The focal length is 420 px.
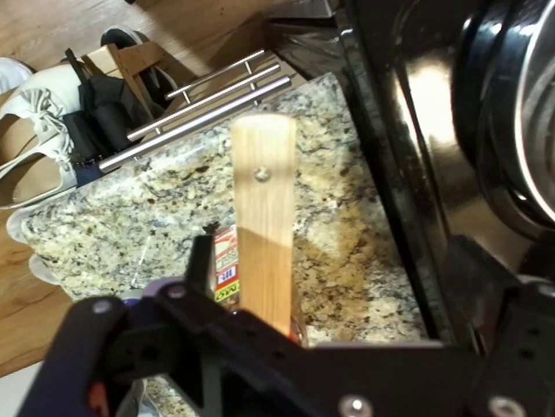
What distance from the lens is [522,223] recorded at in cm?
31.0

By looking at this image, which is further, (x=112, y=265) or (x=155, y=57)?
(x=155, y=57)

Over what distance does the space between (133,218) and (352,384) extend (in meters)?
0.30

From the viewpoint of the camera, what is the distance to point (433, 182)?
0.29 m

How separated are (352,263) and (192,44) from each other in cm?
88.7

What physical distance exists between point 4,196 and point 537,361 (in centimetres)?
78.6

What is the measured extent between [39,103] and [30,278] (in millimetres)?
880

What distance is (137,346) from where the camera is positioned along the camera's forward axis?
10.9 centimetres

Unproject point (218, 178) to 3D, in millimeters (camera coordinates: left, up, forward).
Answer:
(47, 24, 333)

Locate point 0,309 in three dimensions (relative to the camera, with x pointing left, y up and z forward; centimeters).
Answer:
(90.8, -33.1, 133.9)

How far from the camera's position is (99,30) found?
104.5 centimetres

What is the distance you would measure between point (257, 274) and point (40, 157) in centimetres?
62.8

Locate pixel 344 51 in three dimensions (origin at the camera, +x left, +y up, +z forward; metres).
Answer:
(-0.042, 0.099, 0.270)

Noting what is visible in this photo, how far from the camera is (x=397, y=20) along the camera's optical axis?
0.24 metres

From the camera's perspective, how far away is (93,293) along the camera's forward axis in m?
0.36

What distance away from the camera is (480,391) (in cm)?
7.5

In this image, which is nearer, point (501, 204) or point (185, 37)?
point (501, 204)

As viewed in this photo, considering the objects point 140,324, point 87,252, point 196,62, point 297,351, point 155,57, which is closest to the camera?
point 297,351

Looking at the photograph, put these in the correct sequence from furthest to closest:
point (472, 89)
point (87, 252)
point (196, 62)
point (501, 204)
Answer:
point (196, 62)
point (87, 252)
point (501, 204)
point (472, 89)

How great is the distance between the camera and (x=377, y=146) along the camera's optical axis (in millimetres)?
299

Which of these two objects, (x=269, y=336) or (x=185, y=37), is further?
(x=185, y=37)

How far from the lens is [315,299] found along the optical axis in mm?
389

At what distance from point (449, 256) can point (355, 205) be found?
19.2 centimetres
